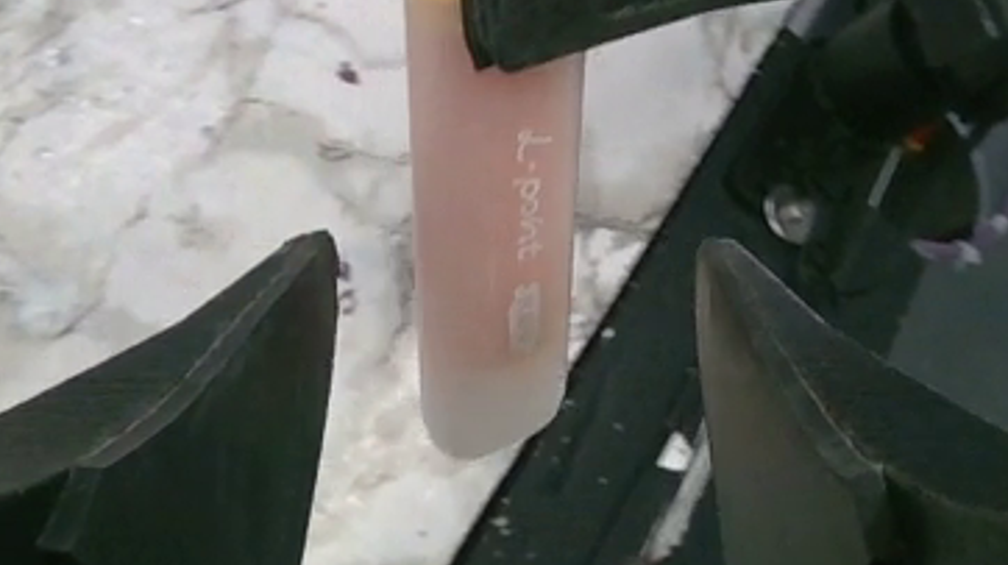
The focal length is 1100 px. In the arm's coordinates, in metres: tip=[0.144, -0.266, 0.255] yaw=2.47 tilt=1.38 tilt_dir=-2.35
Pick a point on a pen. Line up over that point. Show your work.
Pen: at (494, 251)
Spot straight below the gripper: (516, 263)
Offset right in the picture ≈ -0.005 m
Offset up in the picture ≈ 0.000 m
Picture right, in the arm's axes = (cos(yaw), sin(yaw)) = (cos(2.47), sin(2.47)) = (-0.783, 0.622)
Picture up, in the arm's axes = (-sin(yaw), cos(yaw)) = (-0.622, -0.783)
Move = offset right × picture right + offset up × picture up = -0.005 × (-0.783, 0.622) + 0.000 × (-0.622, -0.783) = (0.004, -0.003) m
Target = tip + move = (0.144, -0.266) + (0.004, -0.003) = (0.148, -0.269) m
Length of the move = √(0.004² + (-0.003)²) = 0.005 m
Lined up before moving (within 0.02 m)? 0.005 < 0.02, so yes
